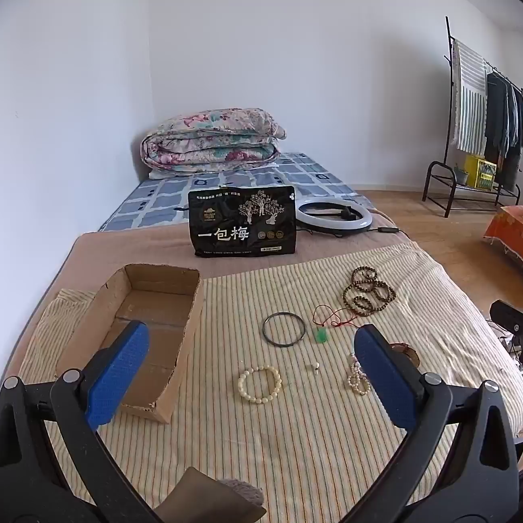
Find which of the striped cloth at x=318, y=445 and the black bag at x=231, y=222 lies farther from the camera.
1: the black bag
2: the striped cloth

1

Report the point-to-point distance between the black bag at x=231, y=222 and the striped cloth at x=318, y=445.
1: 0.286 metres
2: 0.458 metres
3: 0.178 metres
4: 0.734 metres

2

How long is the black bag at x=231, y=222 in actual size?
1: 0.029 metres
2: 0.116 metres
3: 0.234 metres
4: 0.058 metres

3

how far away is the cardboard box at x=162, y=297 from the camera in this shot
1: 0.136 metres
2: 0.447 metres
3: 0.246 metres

2

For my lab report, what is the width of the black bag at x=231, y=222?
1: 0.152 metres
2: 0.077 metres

1

